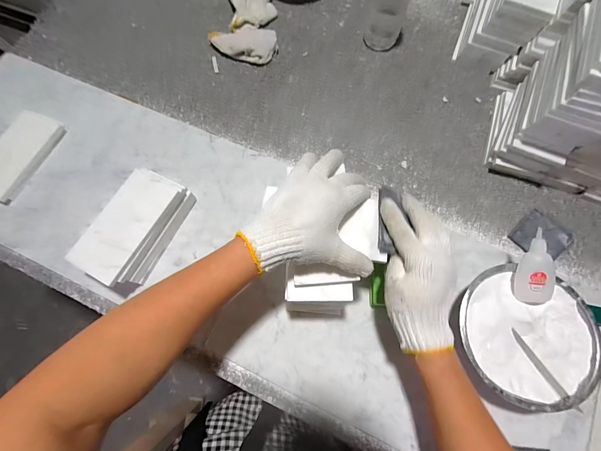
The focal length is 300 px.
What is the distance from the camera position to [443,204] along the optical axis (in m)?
0.481

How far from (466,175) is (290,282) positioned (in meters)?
0.360

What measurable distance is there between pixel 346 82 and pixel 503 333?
477 millimetres

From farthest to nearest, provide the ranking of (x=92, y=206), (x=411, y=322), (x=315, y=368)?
(x=92, y=206) > (x=315, y=368) > (x=411, y=322)

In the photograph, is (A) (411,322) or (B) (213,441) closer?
(A) (411,322)

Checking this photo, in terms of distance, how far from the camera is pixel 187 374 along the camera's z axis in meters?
1.144

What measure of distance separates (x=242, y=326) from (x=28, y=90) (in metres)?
0.601

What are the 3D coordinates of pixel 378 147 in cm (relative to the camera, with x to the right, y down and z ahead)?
(13.6, -13.5, 51.6)

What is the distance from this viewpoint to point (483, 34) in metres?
0.512

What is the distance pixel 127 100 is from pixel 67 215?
0.233 m

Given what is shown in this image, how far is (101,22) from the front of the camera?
2.078 feet

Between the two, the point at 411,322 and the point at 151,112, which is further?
the point at 151,112

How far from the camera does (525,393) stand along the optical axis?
34.9cm

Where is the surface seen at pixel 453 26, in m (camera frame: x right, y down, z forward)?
(0.313, -0.407, 0.607)

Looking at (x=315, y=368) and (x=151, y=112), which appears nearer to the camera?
(x=315, y=368)

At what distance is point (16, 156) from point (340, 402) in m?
0.620

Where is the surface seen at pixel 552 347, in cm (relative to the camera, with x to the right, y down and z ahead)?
(31.0, 14.9, 36.5)

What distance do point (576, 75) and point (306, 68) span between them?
405 mm

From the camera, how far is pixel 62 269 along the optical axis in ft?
1.470

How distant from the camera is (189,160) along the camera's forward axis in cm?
49.4

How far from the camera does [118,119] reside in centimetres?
53.0

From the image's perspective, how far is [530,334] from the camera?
37.3cm

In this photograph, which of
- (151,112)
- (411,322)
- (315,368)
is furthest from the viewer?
(151,112)
